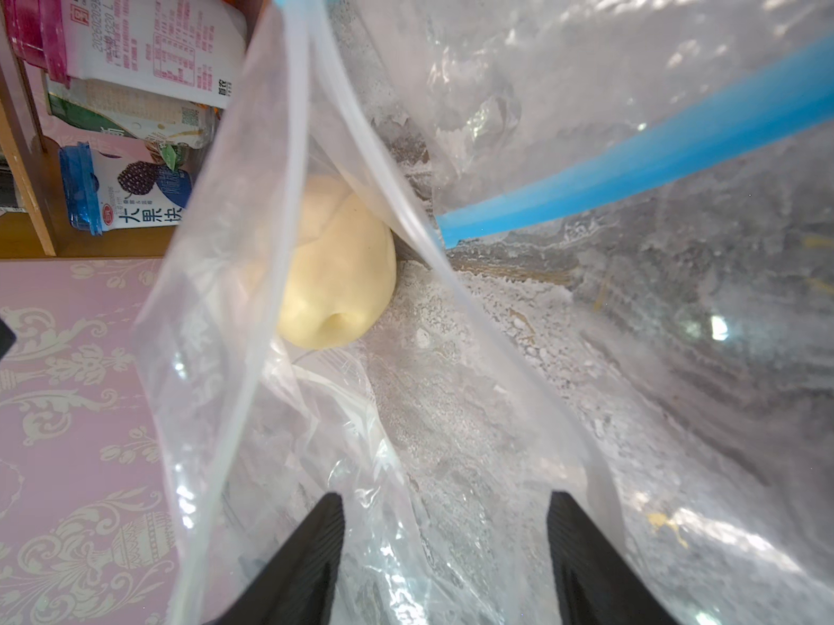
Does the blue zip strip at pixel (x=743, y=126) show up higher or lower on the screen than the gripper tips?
Higher
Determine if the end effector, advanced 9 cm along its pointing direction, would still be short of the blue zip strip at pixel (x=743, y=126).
No
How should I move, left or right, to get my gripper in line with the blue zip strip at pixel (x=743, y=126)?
Right
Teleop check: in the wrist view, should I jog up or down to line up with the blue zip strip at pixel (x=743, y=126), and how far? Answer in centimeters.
Up 8.7 cm
